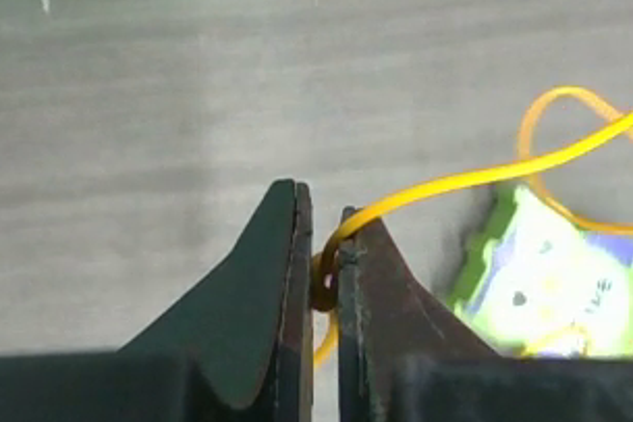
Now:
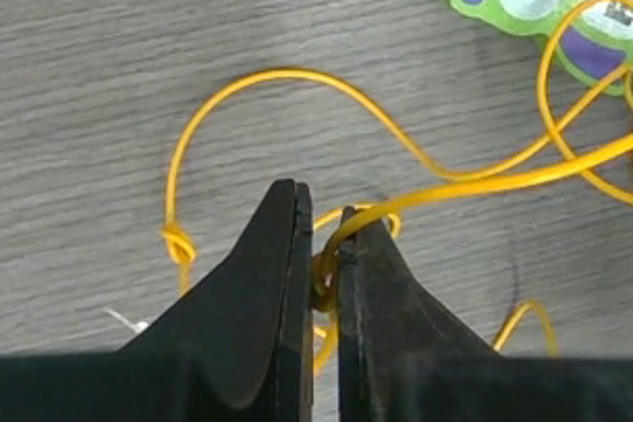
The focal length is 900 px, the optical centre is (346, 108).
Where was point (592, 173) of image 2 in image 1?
out of view
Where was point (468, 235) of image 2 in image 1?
out of view
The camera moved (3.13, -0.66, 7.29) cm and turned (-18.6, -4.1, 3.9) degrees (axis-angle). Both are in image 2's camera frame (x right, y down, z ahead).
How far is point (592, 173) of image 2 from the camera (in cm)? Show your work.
Same point in image 1: out of view, so can't triangulate
Depth by eye ≈ 25.2 cm
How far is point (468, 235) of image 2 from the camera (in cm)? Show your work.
Same point in image 1: out of view, so can't triangulate
Depth by eye ≈ 25.4 cm
